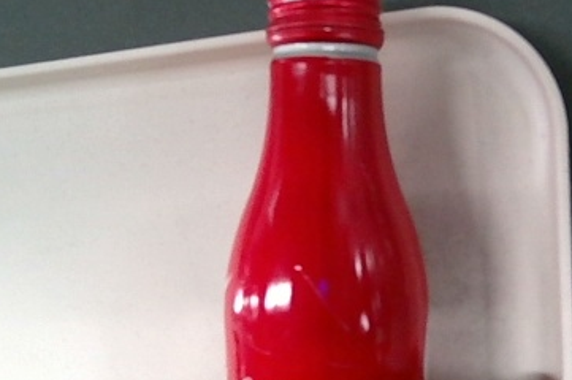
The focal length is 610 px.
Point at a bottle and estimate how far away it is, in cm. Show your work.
Pixel: (325, 293)
Edge pixels: (228, 279), (425, 279)
Apparent span = 425 - 228 = 197 px
Actual span: about 4.7 cm
Depth = focal length * actual span / apparent span = 610 * 4.7 / 197 = 14.6 cm
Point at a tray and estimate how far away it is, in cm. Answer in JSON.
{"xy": [51, 206], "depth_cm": 22.5}
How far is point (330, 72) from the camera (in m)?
0.138
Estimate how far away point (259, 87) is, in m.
0.198
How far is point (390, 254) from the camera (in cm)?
14.0
